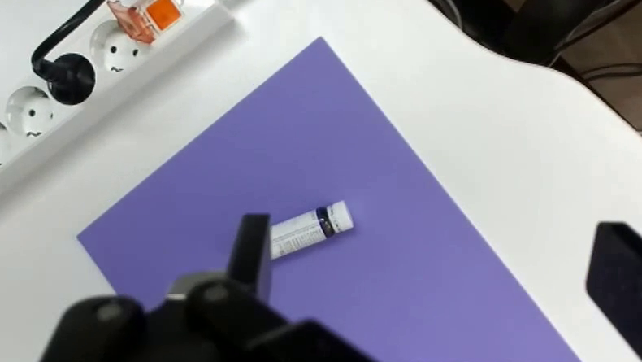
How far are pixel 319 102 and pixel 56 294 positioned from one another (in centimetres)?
27.6

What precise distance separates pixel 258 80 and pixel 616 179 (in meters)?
0.28

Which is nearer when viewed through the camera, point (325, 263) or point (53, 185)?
point (325, 263)

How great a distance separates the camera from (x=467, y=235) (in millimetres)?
463

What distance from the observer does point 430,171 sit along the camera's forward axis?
0.46 m

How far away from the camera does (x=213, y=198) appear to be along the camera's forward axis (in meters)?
0.49

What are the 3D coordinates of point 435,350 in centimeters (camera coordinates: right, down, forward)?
(8.9, 13.2, 46.6)

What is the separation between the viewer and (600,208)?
447 millimetres

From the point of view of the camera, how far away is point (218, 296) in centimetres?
11.4

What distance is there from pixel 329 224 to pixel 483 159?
0.13 meters

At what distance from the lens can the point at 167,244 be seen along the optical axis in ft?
1.62

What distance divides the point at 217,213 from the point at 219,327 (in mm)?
387

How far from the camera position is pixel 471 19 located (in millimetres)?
1177

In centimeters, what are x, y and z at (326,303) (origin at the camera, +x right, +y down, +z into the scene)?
(0.4, 9.7, 47.6)

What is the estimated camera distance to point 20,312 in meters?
0.51

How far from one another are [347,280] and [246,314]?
1.215ft

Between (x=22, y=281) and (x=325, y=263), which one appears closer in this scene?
(x=325, y=263)

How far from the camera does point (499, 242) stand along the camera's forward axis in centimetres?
45.8

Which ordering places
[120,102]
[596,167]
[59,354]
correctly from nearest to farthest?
1. [59,354]
2. [596,167]
3. [120,102]

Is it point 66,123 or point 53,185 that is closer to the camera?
point 66,123

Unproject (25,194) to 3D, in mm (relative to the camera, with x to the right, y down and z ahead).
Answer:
(-253, 11, 510)

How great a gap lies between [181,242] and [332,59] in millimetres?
193

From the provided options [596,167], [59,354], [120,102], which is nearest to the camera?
[59,354]
